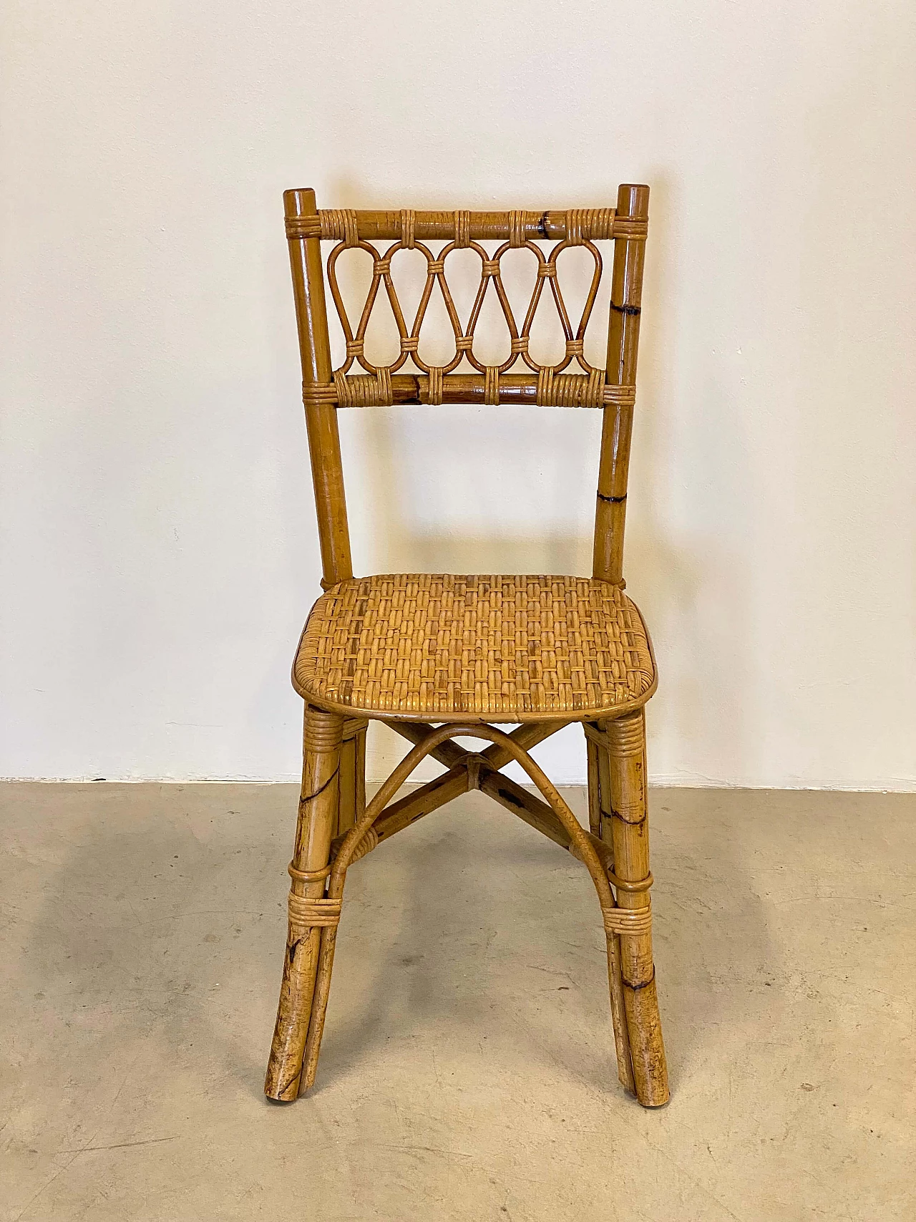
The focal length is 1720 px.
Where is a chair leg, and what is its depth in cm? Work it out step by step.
Location: (637, 896)
Opposite edges: (625, 716), (647, 1104)
Apparent span = sqrt((647 - 625)^2 + (1104 - 716)^2) = 389 px
Real span ≈ 42.1 cm
Depth = focal length * real span / apparent span = 1720 * 42.1 / 389 = 186.1 cm
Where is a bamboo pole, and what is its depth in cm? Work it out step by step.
Location: (308, 888)
Opposite edges: (286, 1101), (326, 713)
Apparent span = sqrt((326 - 286)^2 + (1101 - 713)^2) = 390 px
Real span ≈ 42.3 cm
Depth = focal length * real span / apparent span = 1720 * 42.3 / 390 = 186.6 cm
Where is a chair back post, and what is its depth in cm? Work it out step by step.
Location: (618, 378)
Opposite edges: (607, 579), (632, 187)
Apparent span = sqrt((632 - 607)^2 + (579 - 187)^2) = 393 px
Real span ≈ 45.6 cm
Depth = focal length * real span / apparent span = 1720 * 45.6 / 393 = 199.6 cm
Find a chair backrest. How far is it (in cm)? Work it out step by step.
Location: (474, 375)
Opposite edges: (302, 331), (635, 346)
Apparent span = sqrt((635 - 302)^2 + (346 - 331)^2) = 333 px
Real span ≈ 38.9 cm
Depth = focal length * real span / apparent span = 1720 * 38.9 / 333 = 200.9 cm
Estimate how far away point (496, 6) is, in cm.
209.4
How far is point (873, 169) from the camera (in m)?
2.16
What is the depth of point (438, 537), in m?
2.36
